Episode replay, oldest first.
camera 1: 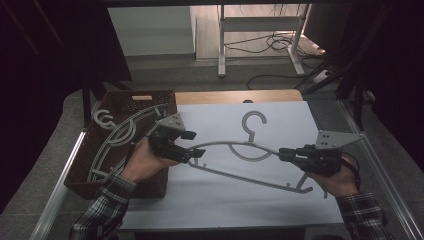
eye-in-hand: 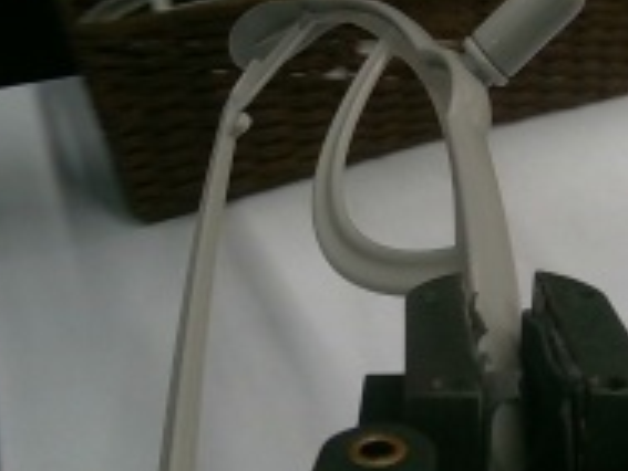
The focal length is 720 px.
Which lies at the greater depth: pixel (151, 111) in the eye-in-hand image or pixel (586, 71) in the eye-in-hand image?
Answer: pixel (586, 71) in the eye-in-hand image
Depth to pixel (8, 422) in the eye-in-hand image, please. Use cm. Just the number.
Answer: 35.6
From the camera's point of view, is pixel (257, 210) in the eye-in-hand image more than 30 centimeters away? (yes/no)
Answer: yes
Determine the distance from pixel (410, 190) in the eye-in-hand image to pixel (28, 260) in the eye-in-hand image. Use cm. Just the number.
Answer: 22.9
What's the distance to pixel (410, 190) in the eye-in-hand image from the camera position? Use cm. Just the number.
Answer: 46.2
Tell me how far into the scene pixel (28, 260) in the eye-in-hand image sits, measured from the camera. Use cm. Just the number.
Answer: 45.1
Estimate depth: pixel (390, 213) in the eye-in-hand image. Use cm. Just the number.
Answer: 44.5
